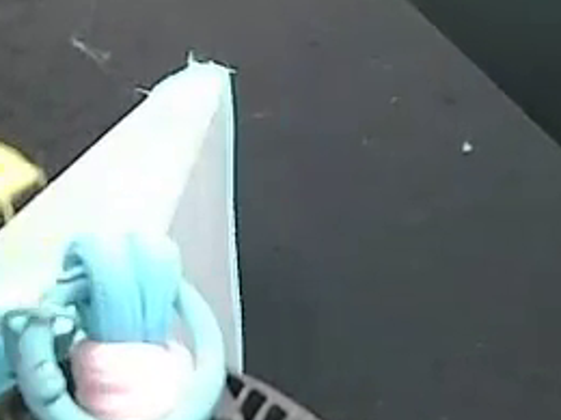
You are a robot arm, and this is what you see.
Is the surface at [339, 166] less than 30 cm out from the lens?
no
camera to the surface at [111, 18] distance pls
The surface at [111, 18] sits about 42.0 cm away.
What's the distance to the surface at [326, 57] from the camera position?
The camera is 44.8 cm from the surface at [326, 57].
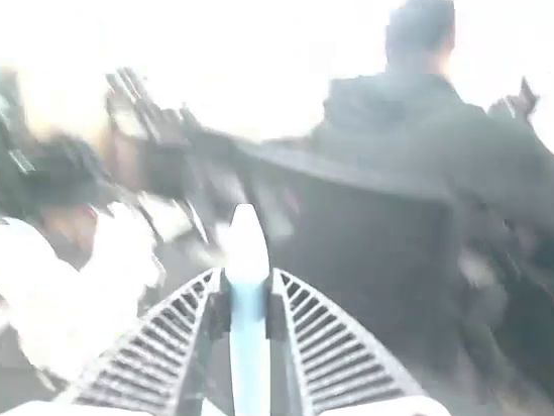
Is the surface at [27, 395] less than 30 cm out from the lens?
no
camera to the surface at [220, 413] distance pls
The surface at [220, 413] sits about 47.3 cm away.
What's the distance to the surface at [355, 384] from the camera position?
The camera is 8.7 cm from the surface at [355, 384].
